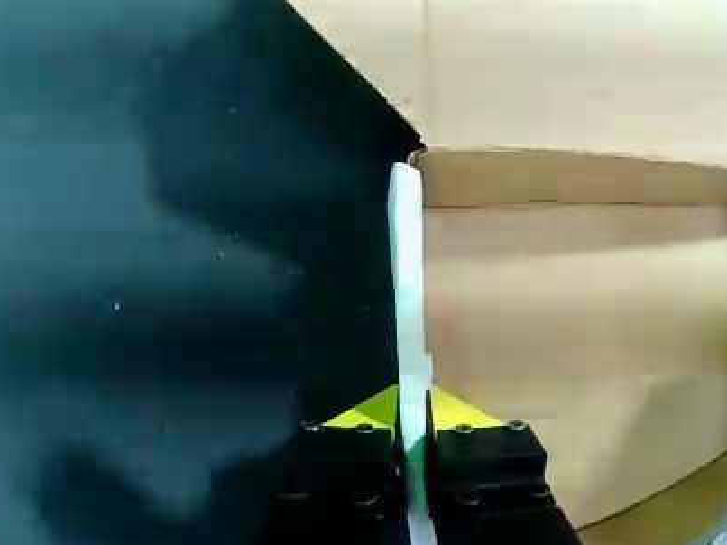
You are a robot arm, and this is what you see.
Guess how far the point at 350,80 is from the lens.
118mm, roughly.
How far back from the lens is the point at 588,468?
Its depth is about 115mm.
So how far away from us is the point at 127,107 in this picture?
The point at 127,107 sits about 114mm away.
How far does the point at 248,352 lie from the point of view of this shot?
Approximately 113mm.
